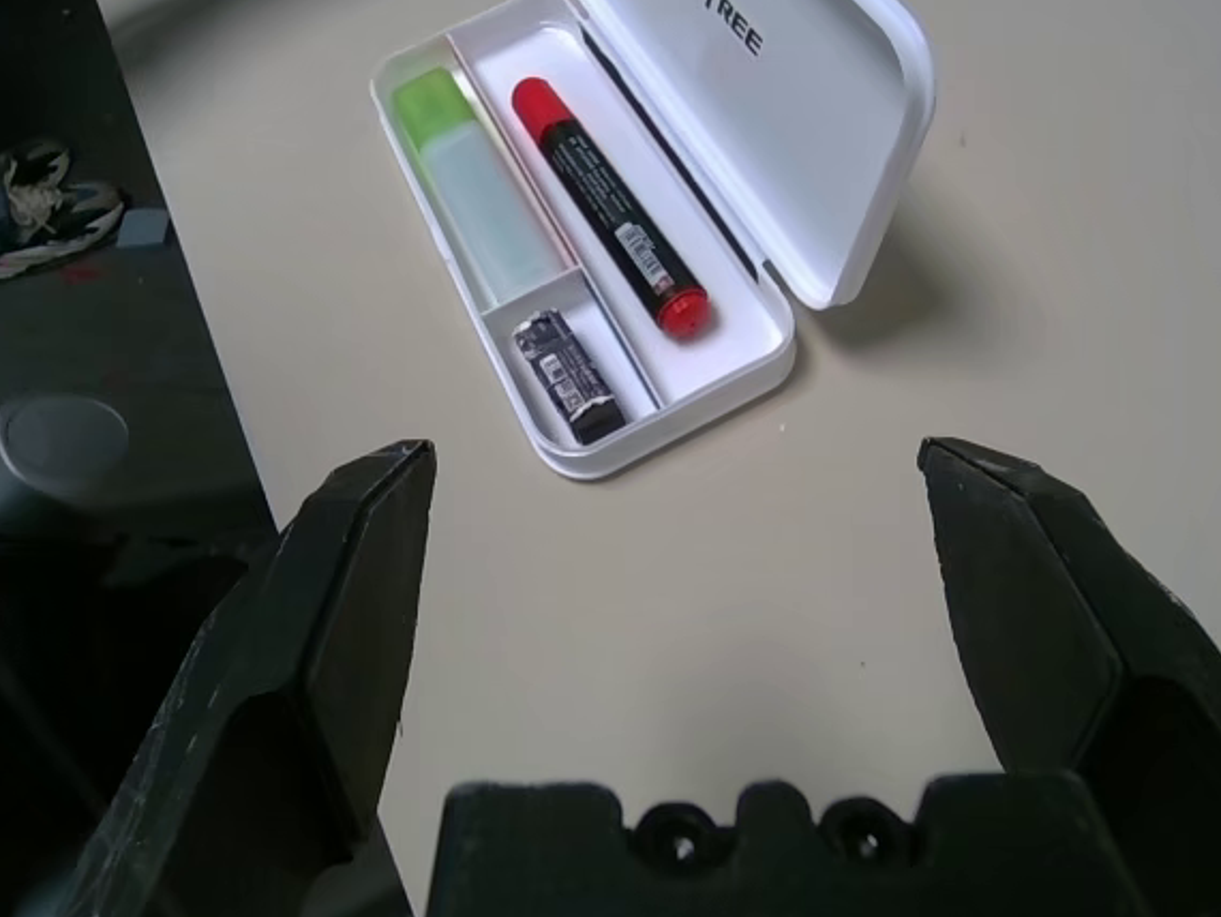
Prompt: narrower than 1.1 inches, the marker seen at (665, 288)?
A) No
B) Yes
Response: B)

